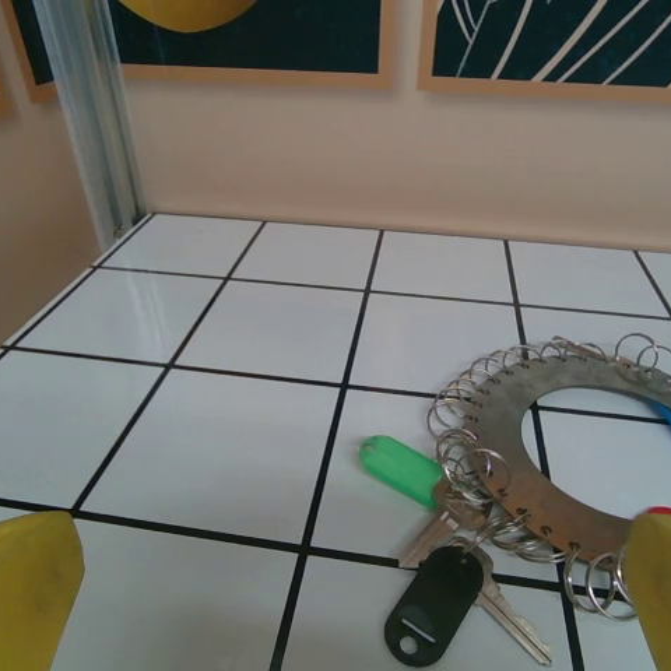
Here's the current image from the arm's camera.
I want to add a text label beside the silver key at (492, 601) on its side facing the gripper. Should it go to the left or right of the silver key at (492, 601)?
Left
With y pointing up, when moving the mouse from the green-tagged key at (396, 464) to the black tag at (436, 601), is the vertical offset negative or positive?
Negative
